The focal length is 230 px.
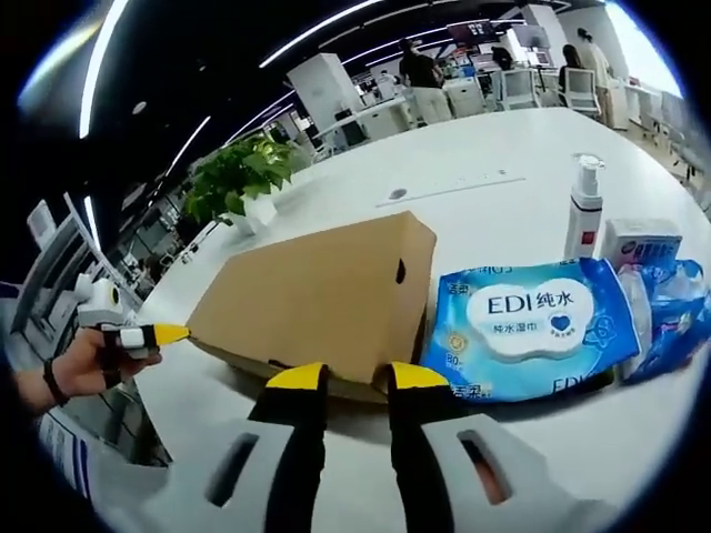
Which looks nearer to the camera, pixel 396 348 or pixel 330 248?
pixel 396 348

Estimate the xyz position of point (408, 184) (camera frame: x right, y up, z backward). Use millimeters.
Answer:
(107, 162, -459)

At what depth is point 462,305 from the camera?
17.3 centimetres

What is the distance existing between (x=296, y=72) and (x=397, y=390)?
5970 mm

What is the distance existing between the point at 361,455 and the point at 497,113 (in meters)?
1.010

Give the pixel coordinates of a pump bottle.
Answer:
[583, 205]

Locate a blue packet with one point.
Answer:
(672,300)

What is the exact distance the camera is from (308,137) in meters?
4.777

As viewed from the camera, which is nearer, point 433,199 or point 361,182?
point 433,199

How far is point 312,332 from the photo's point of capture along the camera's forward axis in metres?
0.142

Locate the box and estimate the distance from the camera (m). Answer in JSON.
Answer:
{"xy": [322, 295], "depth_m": 0.160}

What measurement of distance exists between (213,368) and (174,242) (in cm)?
543.6

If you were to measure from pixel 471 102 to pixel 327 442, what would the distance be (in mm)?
2987

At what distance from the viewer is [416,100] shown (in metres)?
2.084

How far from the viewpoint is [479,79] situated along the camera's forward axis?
2.002 meters

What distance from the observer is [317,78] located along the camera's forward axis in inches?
155.43

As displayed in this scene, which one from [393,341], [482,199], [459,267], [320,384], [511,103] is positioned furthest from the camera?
[511,103]

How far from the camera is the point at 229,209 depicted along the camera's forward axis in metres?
0.523

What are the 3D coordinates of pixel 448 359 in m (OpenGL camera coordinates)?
(0.064, -0.067, -0.144)

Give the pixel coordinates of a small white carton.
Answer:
(639,239)

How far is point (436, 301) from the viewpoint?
0.762 feet
